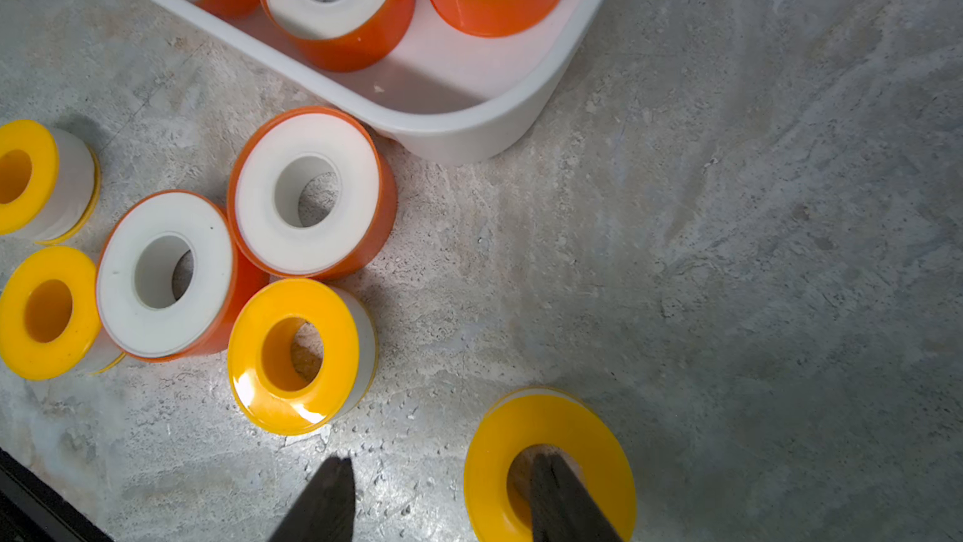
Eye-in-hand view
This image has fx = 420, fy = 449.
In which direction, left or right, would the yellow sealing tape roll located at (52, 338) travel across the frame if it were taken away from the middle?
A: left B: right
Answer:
A
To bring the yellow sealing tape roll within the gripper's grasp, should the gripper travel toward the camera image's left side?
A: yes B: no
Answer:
A
